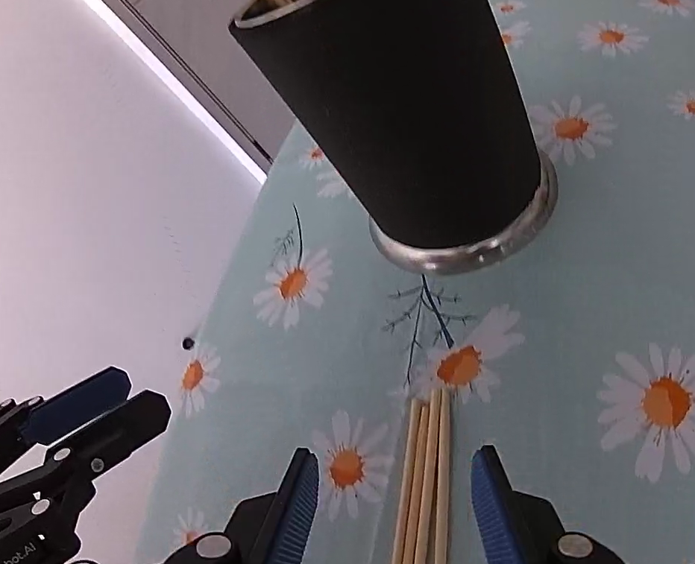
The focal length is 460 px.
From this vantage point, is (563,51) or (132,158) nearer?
(563,51)

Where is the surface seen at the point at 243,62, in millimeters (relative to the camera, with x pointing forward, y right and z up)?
(1356, -348, 723)

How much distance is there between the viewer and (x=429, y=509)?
18.1 centimetres

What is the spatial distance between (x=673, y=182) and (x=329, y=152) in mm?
187

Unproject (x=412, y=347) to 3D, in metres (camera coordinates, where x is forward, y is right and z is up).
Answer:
(0.233, 0.033, -0.034)

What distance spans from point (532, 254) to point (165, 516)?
27.7 cm

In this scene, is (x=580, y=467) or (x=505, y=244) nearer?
(x=580, y=467)

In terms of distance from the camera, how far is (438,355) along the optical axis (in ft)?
0.73

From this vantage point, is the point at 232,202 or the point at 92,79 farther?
the point at 232,202

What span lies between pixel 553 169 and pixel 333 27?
0.17 meters

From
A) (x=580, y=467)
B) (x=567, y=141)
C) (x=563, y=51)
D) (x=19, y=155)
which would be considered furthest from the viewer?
(x=19, y=155)

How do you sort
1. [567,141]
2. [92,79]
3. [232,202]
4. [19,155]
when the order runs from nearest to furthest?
[567,141]
[19,155]
[92,79]
[232,202]

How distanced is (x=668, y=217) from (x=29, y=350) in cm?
141.0

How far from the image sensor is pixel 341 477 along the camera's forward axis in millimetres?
213

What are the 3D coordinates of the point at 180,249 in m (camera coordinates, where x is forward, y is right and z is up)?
(1.550, -0.592, 0.128)

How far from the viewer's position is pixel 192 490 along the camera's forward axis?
0.26 meters

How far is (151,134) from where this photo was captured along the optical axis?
1434 mm

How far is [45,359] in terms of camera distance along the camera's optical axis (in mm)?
1113

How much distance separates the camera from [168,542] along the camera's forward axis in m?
0.24

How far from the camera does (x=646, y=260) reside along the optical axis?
0.19 meters

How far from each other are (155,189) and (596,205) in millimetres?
1496

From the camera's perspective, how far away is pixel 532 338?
202 mm

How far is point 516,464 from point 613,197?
6.07 inches
